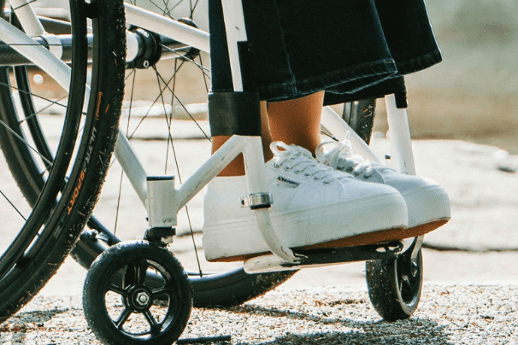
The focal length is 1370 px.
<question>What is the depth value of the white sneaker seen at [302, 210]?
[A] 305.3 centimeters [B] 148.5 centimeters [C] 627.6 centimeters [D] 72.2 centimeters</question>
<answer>B</answer>
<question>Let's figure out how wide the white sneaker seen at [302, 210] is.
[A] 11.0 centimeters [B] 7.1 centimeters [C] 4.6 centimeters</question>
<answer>A</answer>
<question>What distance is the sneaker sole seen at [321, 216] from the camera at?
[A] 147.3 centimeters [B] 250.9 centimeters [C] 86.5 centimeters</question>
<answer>A</answer>
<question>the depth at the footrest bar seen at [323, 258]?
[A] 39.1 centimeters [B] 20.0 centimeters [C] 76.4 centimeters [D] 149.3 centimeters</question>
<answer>D</answer>
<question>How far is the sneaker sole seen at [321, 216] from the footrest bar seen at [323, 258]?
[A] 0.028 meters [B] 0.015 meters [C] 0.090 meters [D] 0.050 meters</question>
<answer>D</answer>
